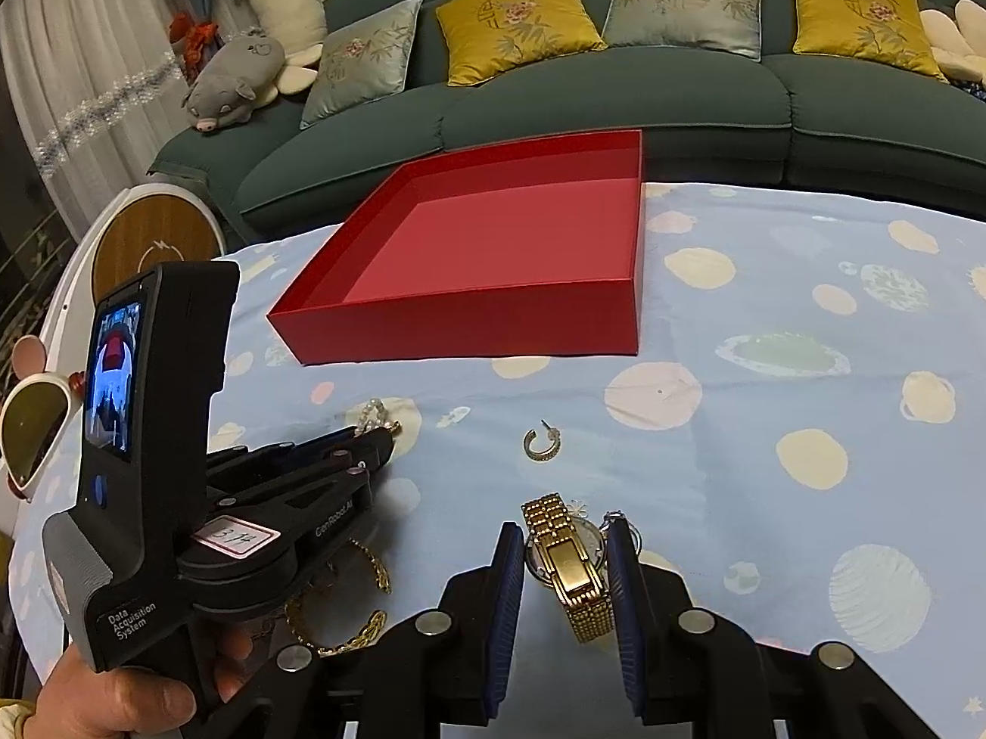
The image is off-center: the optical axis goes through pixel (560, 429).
### Hey, could you tell me where the gold watch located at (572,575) sits relative to the gripper camera? Give me x, y, z in centimetres, with the axes defined as x right, y forward, z up.
0.3, 12.3, -4.5

